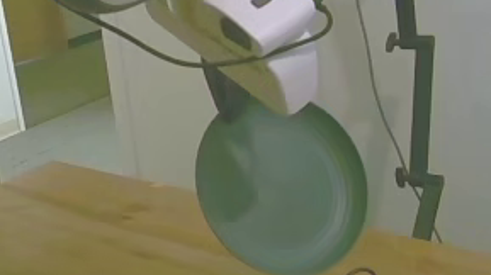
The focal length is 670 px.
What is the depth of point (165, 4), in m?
0.636
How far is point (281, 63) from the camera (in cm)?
52.9
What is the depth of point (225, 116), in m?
0.695
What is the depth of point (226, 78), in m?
0.638
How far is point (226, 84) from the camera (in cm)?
64.5
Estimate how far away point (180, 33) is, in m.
0.642
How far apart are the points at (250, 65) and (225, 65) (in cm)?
4.2
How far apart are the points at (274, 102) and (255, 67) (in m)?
0.035
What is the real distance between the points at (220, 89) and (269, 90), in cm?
10.3
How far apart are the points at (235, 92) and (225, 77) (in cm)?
2.1
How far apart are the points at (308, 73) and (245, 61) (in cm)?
5.4
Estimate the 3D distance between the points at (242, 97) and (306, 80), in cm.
12.4
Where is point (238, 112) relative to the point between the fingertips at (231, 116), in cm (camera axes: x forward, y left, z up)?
-1.7, -0.5, 0.4
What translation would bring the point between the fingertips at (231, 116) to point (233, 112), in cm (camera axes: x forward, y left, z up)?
-2.7, 0.2, 0.5
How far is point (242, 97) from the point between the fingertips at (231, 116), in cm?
4.4
